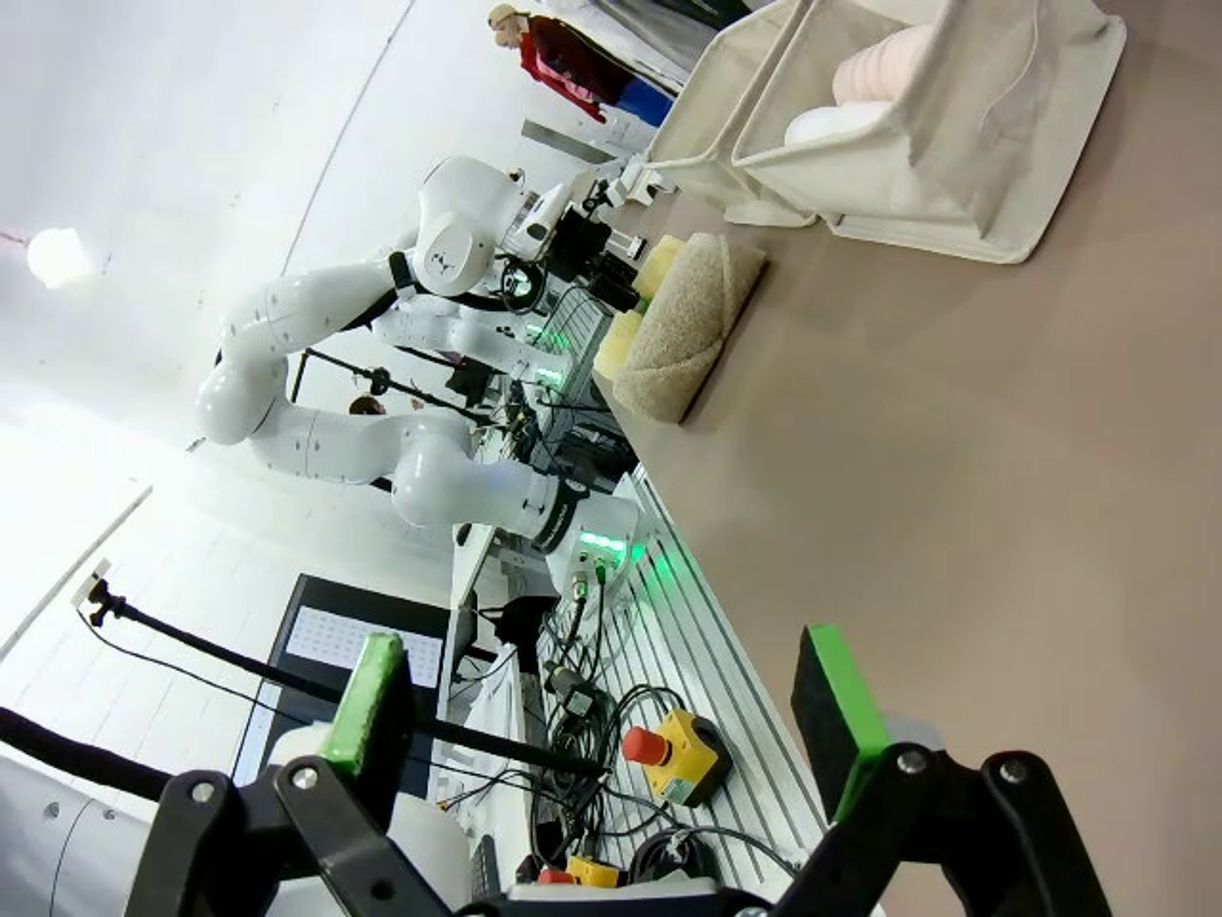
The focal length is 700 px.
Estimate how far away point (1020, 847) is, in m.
0.076
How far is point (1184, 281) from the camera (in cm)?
24.9
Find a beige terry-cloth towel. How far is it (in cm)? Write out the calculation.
Pixel: (707, 287)
Endpoints: (641, 414), (728, 244)
Size in pixels = sqrt((728 - 641)**2 + (414 - 244)**2) = 191 px
Real size ~ 20.2 cm
Distance from the camera = focal length * real size / size in pixels = 700 * 20.2 / 191 = 74.0 cm
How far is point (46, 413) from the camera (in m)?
3.419
